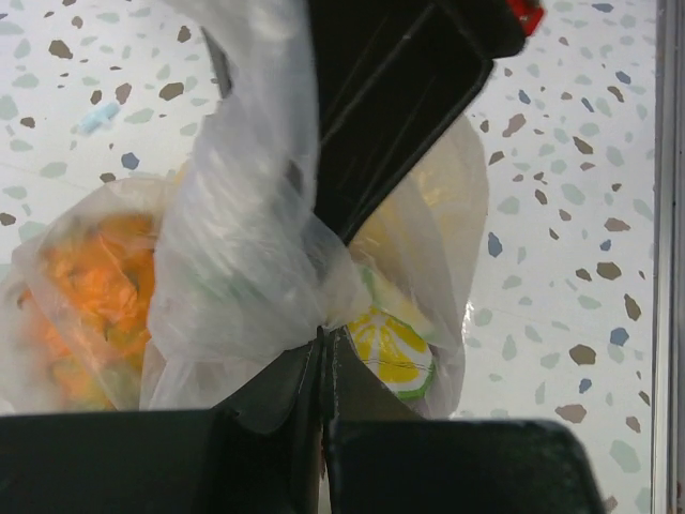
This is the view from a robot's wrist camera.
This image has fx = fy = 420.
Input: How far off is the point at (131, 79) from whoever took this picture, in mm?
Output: About 338 mm.
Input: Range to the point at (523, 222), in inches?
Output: About 12.6 in.
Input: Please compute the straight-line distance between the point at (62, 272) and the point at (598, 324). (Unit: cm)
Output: About 32.7 cm.
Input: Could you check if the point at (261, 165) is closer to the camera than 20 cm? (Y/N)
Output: Y.
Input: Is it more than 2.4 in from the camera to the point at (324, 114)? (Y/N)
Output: Y.
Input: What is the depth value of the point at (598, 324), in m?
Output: About 0.295 m.
